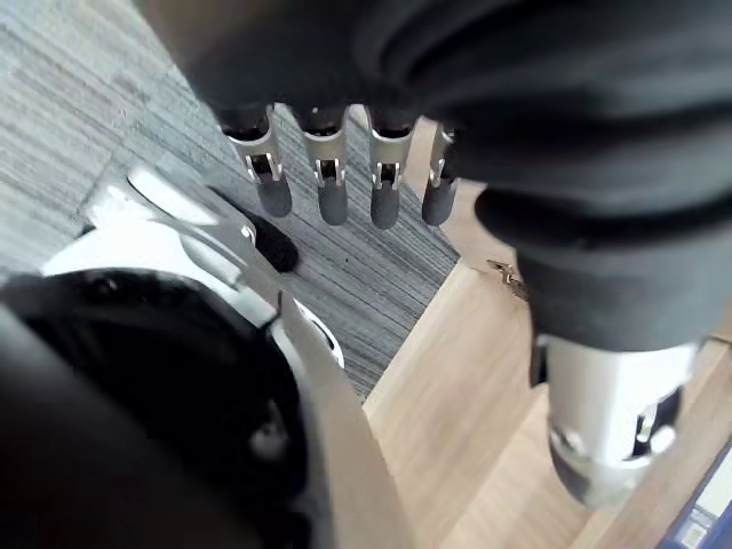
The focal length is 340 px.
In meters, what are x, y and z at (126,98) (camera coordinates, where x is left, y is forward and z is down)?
(0.353, 0.488, -0.262)

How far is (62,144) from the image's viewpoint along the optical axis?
47.6 centimetres

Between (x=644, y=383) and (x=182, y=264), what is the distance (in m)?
0.178

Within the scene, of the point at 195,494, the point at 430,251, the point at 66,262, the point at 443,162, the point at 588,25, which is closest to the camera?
the point at 588,25

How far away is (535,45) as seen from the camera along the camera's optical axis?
0.121ft

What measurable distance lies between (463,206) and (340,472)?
488 mm

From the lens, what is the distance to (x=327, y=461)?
0.106 meters

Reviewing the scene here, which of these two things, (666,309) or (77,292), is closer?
(666,309)

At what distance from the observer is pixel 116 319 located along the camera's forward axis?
13.2cm

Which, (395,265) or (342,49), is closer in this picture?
(342,49)

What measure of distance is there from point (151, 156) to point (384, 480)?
575mm

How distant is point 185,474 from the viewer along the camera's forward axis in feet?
0.282

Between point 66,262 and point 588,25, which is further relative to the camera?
point 66,262

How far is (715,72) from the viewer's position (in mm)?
33

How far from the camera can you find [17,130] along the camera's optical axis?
17.95 inches

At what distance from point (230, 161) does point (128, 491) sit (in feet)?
1.853

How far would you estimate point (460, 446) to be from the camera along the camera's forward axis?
774mm

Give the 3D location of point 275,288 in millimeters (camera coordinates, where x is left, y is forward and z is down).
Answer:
(55, 187, 2)

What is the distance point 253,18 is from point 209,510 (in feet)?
0.323

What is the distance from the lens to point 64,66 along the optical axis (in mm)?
457

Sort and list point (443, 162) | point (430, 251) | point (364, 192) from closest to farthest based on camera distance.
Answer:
point (443, 162), point (364, 192), point (430, 251)

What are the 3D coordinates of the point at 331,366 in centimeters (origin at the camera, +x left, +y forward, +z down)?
(1.9, 14.2, 3.3)

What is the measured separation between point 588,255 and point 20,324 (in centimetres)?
14.6
